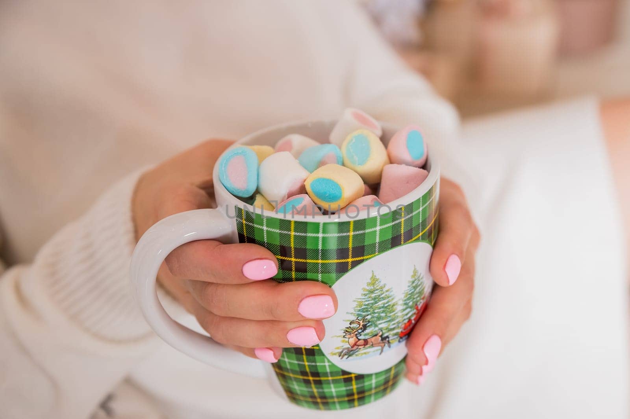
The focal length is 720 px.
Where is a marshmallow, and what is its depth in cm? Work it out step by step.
Location: (334, 186)
Edges: (306, 185), (363, 187)
Span in the image = sqrt((363 - 306)^2 + (187 - 185)^2) = 57 px
Real span: about 2.2 cm
Depth = focal length * real span / span in the image = 720 * 2.2 / 57 = 27.8 cm
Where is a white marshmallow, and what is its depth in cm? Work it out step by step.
Location: (281, 177)
Edges: (266, 198), (295, 158)
Span in the image = sqrt((295 - 266)^2 + (198 - 158)^2) = 49 px
Real span: about 2.0 cm
Depth = focal length * real span / span in the image = 720 * 2.0 / 49 = 29.4 cm
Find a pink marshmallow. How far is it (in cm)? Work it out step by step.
Location: (399, 181)
Edges: (378, 192), (424, 169)
Span in the image = sqrt((424 - 378)^2 + (192 - 169)^2) = 51 px
Real span: about 2.0 cm
Depth = focal length * real span / span in the image = 720 * 2.0 / 51 = 28.2 cm
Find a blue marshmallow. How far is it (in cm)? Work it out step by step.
Location: (239, 171)
Edges: (238, 147), (241, 197)
Span in the image = sqrt((241 - 238)^2 + (197 - 147)^2) = 50 px
Real span: about 2.0 cm
Depth = focal length * real span / span in the image = 720 * 2.0 / 50 = 28.8 cm
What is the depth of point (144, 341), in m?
0.37
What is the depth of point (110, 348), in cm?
37.0
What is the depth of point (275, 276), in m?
0.29
